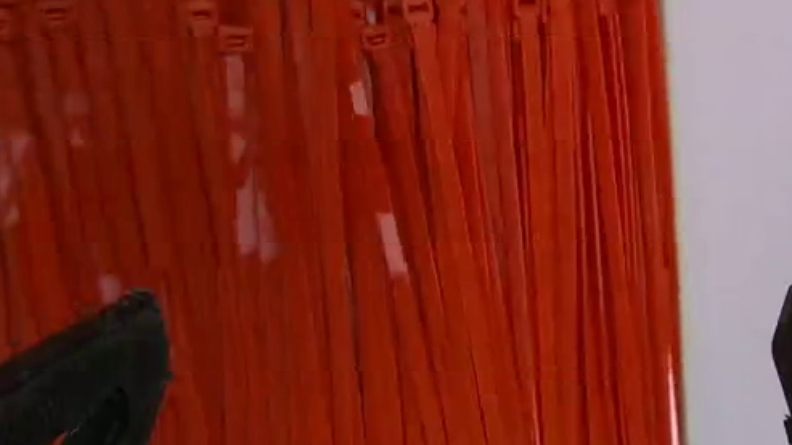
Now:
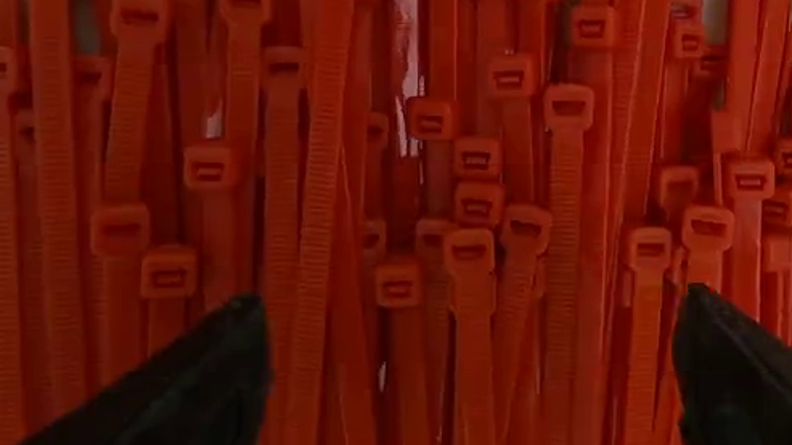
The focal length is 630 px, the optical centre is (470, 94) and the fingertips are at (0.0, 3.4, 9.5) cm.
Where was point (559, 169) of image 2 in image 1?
out of view
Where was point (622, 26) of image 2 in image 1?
out of view
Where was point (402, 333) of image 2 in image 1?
[383, 66]
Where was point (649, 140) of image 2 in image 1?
out of view
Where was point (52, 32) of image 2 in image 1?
out of view
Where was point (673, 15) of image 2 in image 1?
out of view
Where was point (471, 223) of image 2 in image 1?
out of view
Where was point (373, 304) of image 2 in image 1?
[362, 48]
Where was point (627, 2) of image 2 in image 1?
out of view
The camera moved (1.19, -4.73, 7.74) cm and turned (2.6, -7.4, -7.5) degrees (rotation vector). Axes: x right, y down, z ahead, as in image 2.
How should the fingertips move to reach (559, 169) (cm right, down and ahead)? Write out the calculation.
Same point in image 1: out of view, so can't triangulate
Estimated depth: about 12.3 cm
Right of the camera = (x - centre x) * depth / focal length = (559 - 470) * 12.3 / 630 = 1.7 cm
Down from the camera = (y - centre y) * depth / focal length = (169 - 94) * 12.3 / 630 = 1.5 cm
Offset = (right, down, depth) - fingertips = (1.7, 1.5, 12.3) - (0.0, 3.4, 9.5) = (1.7, -1.9, 2.8) cm
Between the fingers? no
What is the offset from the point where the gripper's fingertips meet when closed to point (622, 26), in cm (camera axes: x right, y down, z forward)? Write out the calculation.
Same point in image 1: out of view, so can't triangulate
Estimated depth: about 12.2 cm
Right of the camera = (x - centre x) * depth / focal length = (622 - 470) * 12.2 / 630 = 2.9 cm
Down from the camera = (y - centre y) * depth / focal length = (26 - 94) * 12.2 / 630 = -1.3 cm
Offset = (right, down, depth) - fingertips = (2.9, -1.3, 12.2) - (0.0, 3.4, 9.5) = (2.9, -4.7, 2.7) cm
Between the fingers? no
